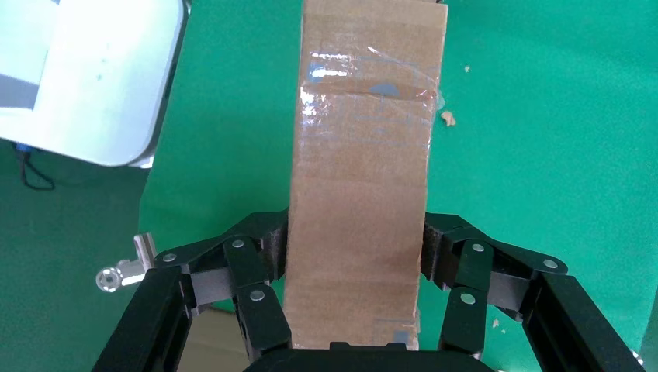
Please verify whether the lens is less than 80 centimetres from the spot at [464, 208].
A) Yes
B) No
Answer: A)
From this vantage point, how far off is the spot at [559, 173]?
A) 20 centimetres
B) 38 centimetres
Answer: B)
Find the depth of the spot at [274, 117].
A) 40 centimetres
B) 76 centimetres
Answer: A)
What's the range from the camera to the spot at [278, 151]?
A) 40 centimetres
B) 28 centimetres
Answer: A)
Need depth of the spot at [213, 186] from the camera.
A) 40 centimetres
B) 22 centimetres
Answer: A)
